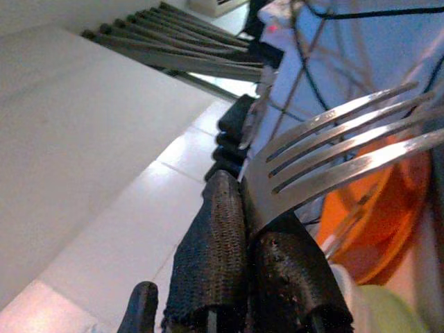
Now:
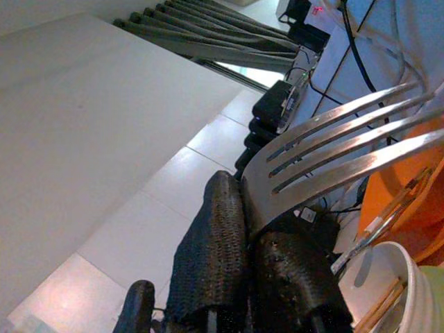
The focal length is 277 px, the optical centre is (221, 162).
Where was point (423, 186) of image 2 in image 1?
[371, 203]
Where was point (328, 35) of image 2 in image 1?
[282, 53]
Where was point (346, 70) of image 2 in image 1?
[301, 88]
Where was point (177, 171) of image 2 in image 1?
[148, 186]
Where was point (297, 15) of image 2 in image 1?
[254, 32]
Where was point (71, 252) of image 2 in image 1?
[33, 278]
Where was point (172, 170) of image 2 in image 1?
[143, 185]
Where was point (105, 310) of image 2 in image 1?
out of view
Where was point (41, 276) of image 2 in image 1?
out of view
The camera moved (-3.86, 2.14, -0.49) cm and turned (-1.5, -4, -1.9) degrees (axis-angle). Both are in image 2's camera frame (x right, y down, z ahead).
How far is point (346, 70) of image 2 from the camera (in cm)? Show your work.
Match in image 1: (301, 88)
Lens distortion: small
Without the rotation = (301, 88) rotated by (1.5, 4, 1.9) degrees = (326, 81)
Shift in x = 326 - 346 = -20 px
Pixels from centre = 326 - 221 = 105 px
Depth = (focal length · move right - pixels from centre · move ahead) / shift = (277 · (-3.86) - 105 · (-0.49)) / (-20) = (-1069.22 - (-51.45)) / (-20) = -1017.77 / (-20) = 50.9 cm
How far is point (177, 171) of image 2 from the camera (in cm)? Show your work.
Match in image 1: (148, 186)
Lens distortion: small
Without the rotation = (148, 186) rotated by (1.5, 4, 1.9) degrees = (168, 176)
Shift in x = 168 - 177 = -9 px, too small to triangulate
Estimated depth ≈ 108.7 cm
